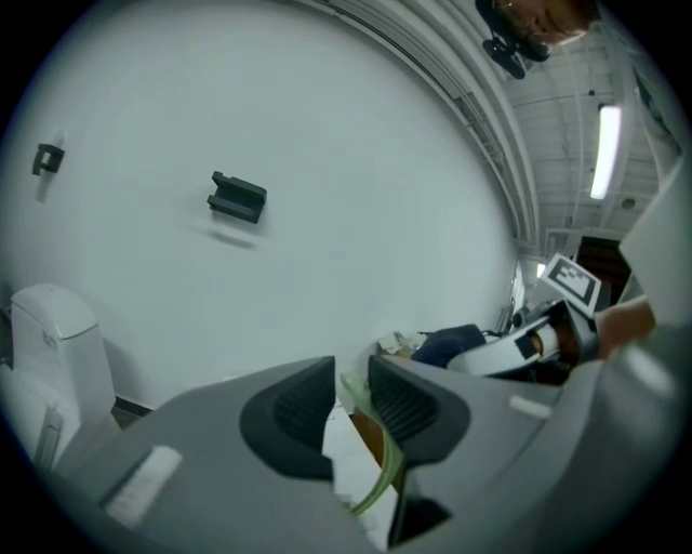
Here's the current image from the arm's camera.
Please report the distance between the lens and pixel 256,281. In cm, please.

roughly 54 cm

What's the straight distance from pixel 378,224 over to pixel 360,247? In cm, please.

roughly 15 cm

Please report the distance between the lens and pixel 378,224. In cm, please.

roughly 74 cm

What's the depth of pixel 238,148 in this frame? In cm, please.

roughly 42 cm

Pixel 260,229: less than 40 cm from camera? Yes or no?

no

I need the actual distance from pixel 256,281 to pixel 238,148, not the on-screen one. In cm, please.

roughly 49 cm

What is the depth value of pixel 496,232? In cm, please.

roughly 160 cm

